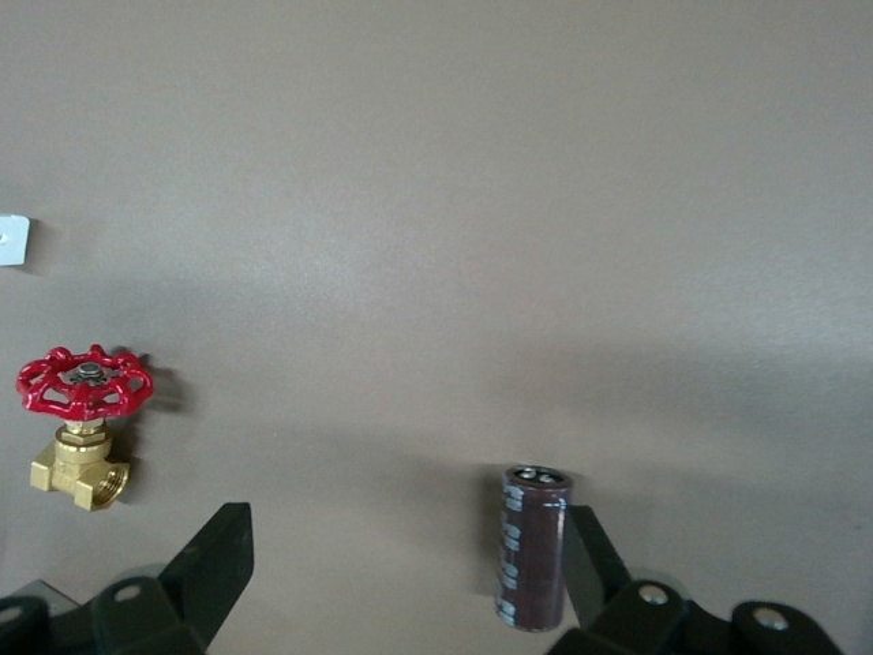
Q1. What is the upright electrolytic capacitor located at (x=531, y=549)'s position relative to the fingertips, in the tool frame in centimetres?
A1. 4.7 cm right, 3.0 cm down, 4.8 cm forward.

